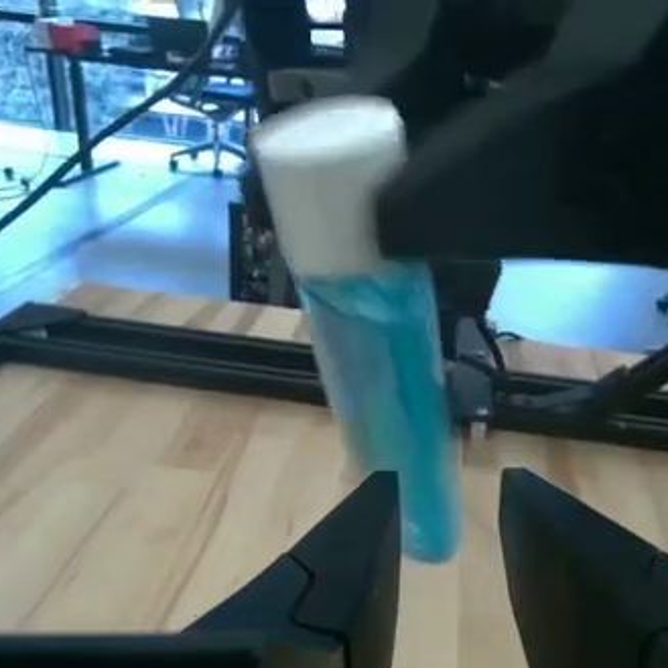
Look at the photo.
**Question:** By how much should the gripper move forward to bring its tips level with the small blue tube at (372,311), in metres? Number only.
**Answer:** 0.006

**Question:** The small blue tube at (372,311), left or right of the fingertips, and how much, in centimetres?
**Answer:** left 1.4

